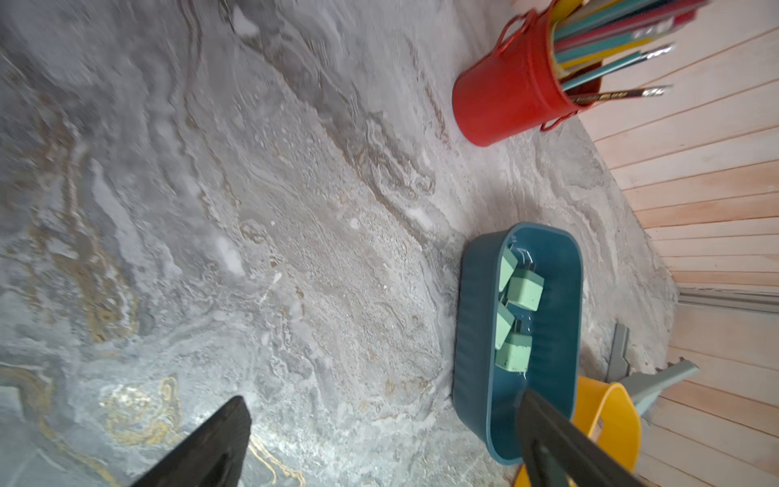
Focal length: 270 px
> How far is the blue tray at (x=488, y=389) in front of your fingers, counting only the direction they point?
In the pointing direction, the distance still to close between the jaws and the blue tray at (x=488, y=389) is 11.8 cm.
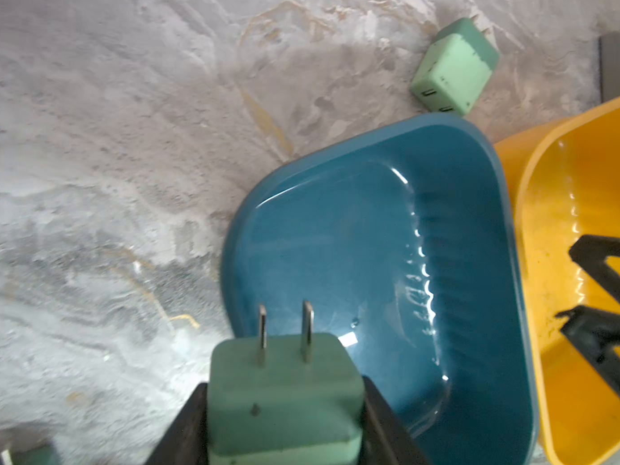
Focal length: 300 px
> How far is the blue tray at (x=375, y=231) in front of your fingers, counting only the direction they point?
In the pointing direction, the distance still to close between the jaws and the blue tray at (x=375, y=231) is 12.8 cm.
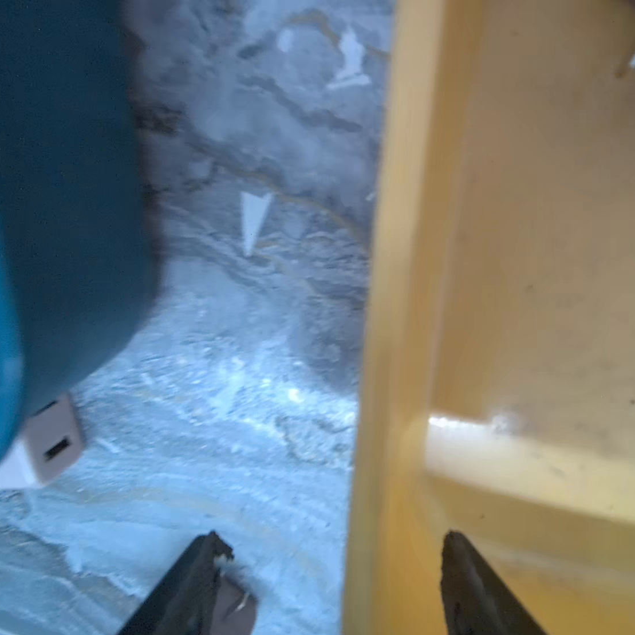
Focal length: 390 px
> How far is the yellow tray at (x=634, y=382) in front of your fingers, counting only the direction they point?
In the pointing direction, the distance still to close between the jaws and the yellow tray at (x=634, y=382) is 3.5 cm.
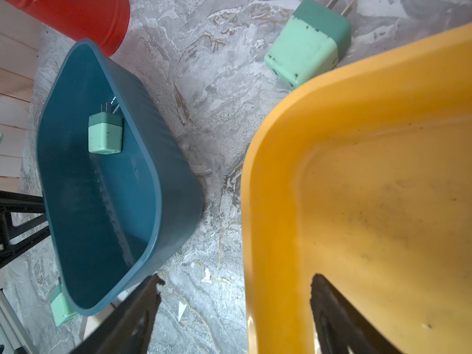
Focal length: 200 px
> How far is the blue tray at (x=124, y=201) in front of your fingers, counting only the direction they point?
In the pointing direction, the distance still to close between the jaws and the blue tray at (x=124, y=201) is 15.6 cm.
